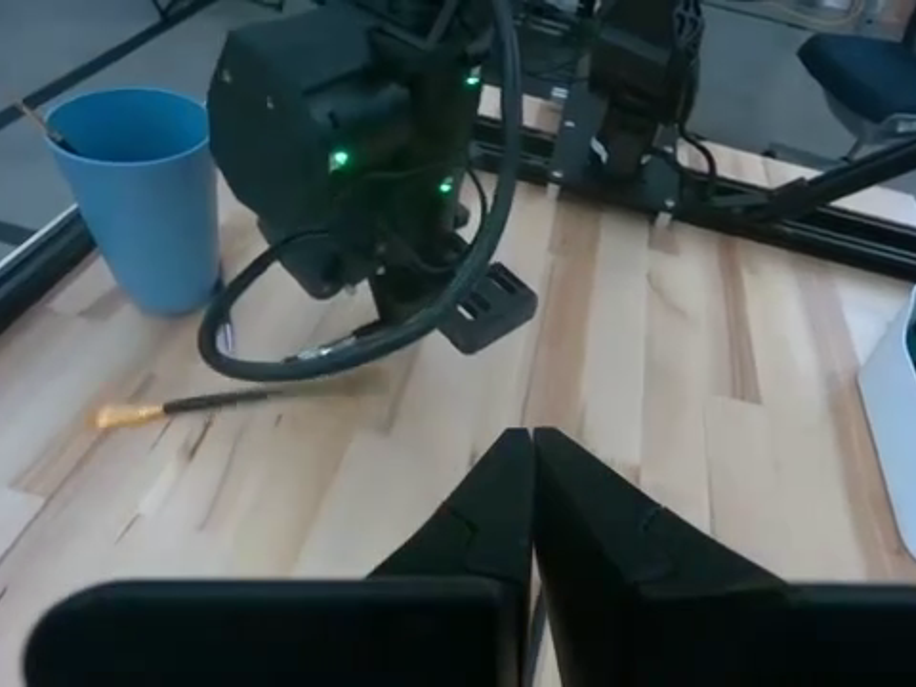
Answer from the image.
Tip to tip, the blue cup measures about 13.5 cm.
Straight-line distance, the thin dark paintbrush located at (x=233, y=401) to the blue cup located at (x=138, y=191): 12.8 cm.
